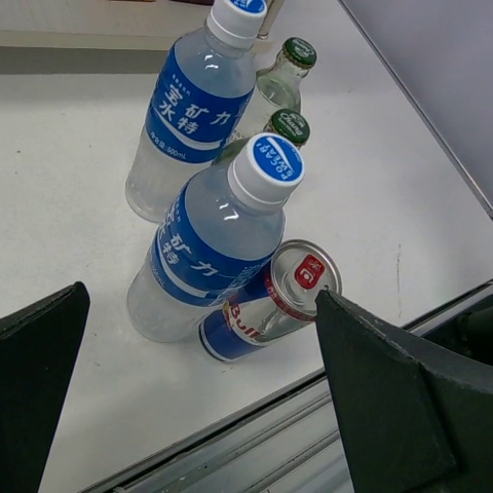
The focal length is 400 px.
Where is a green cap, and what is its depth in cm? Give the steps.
Position in the image: (296, 48)
Edge pixels: (287, 39), (313, 65)
Size in pixels = sqrt((313 - 287)^2 + (65 - 39)^2) = 37 px
Actual size ≈ 2.6 cm
Depth = focal length * actual size / size in pixels = 400 * 2.6 / 37 = 28.1 cm
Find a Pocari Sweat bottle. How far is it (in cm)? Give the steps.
Position in the image: (204, 84)
Edge pixels: (154, 89), (236, 122)
Size in pixels = sqrt((236 - 154)^2 + (122 - 89)^2) = 88 px
Actual size ≈ 6.0 cm
Depth = focal length * actual size / size in pixels = 400 * 6.0 / 88 = 27.3 cm
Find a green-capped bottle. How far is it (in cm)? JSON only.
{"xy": [277, 81], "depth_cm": 30.6}
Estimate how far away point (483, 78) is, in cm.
63.3
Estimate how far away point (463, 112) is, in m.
0.67
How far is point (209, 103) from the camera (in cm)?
25.5
